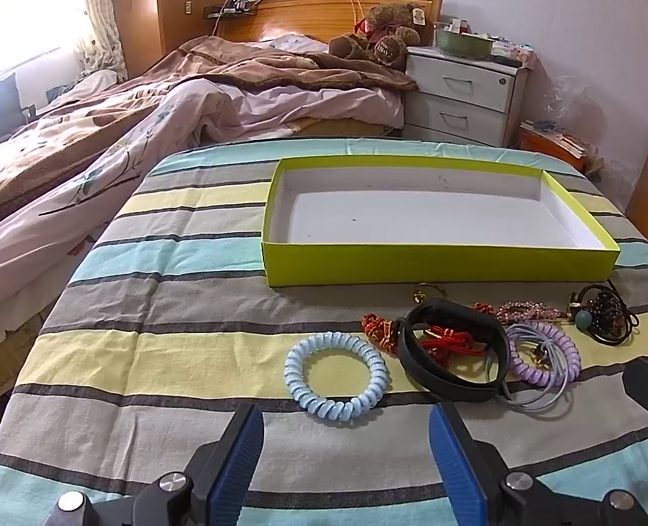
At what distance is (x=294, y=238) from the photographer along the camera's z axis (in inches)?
11.30

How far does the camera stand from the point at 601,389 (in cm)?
16.7

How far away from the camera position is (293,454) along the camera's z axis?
0.152m

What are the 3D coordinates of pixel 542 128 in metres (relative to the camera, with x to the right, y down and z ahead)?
(0.902, -0.605, 1.282)

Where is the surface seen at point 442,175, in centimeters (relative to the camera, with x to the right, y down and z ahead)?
(11.8, -9.2, 35.2)

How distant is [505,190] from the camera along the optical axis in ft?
1.160

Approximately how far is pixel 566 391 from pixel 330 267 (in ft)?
0.544

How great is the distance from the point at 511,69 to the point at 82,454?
1358 mm

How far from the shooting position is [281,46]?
5.388 feet

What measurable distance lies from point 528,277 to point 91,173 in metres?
0.655

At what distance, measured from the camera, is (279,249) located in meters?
0.225

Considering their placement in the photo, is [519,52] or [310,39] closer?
[519,52]

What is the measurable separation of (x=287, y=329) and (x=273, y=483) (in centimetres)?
9.4

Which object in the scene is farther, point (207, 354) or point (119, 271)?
point (119, 271)

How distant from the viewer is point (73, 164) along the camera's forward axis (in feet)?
2.146

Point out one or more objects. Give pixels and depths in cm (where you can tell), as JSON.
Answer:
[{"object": "black wristband", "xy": [452, 360]}, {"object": "white nightstand", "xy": [464, 95], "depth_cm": 112.3}, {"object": "purple coil band", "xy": [544, 354]}, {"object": "pale blue coil band", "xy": [335, 375]}, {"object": "striped table", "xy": [294, 494], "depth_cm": 13.6}, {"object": "unmade bed", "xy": [55, 167], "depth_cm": 62.8}]

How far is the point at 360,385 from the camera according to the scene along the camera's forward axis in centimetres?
18.3

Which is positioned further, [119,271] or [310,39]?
[310,39]
